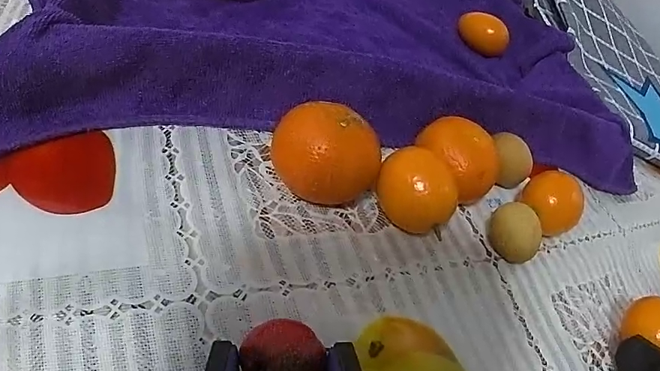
Which half of the frame is the worse place to drop a tool that must not touch the part of the purple towel near (124, 41), right or left?
1. right
2. left
Answer: 2. left
Poking the purple towel near (124, 41) so it moves toward the image's vertical centre line: left or right side?
1. left
2. right
Answer: 1. left
If the image were displayed upside down on a monitor, which of the small red fruit near (282, 355) or the large orange near (324, 149) would a viewer see further up the screen?
1. the small red fruit
2. the large orange
Answer: 1. the small red fruit
